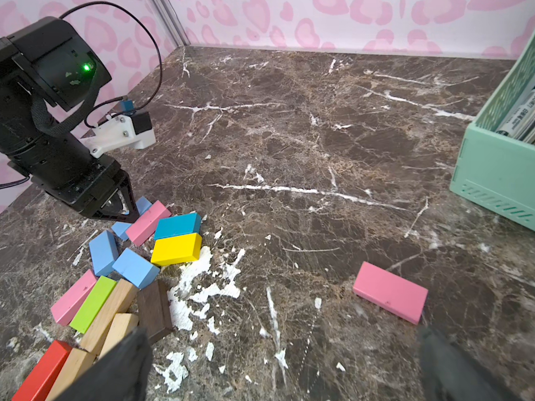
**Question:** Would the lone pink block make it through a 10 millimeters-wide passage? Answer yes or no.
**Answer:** no

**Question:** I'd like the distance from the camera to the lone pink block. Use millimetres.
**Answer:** 256

